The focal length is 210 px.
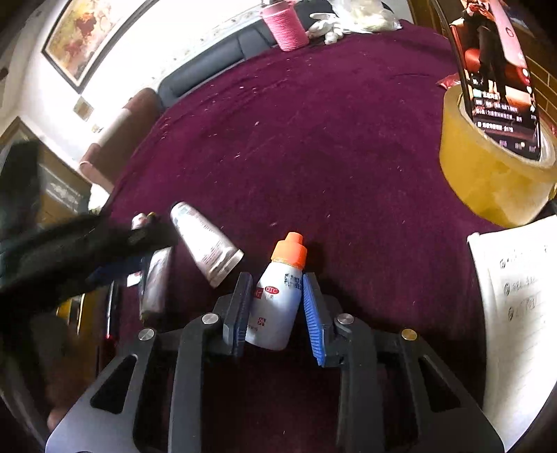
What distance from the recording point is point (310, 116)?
218mm

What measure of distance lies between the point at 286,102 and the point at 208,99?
0.308 m

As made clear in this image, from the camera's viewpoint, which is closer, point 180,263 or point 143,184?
point 180,263

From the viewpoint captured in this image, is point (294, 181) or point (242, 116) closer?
point (294, 181)

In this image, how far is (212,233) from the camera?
17.6cm

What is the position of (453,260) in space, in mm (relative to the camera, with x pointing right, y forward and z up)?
(105, 93, -20)

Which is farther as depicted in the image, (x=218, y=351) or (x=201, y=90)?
(x=201, y=90)

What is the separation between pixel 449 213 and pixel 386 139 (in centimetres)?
8.6

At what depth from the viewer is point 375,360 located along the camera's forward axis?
0.053 meters

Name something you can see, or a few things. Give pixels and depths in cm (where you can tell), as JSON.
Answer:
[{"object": "phone", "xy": [494, 70]}, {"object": "pink cup", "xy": [284, 24]}, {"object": "tape roll", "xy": [494, 181]}, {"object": "orange cap", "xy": [289, 253], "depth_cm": 12.3}]

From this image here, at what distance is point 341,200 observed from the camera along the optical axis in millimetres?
150

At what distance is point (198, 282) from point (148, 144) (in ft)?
1.753

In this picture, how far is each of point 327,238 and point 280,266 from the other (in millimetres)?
42

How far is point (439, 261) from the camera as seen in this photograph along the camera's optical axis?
98mm

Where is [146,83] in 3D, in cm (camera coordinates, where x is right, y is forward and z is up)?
(-118.8, 136.1, 131.3)

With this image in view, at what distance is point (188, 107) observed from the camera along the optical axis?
19.86 inches

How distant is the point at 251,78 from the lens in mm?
390

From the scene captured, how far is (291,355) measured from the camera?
0.111m
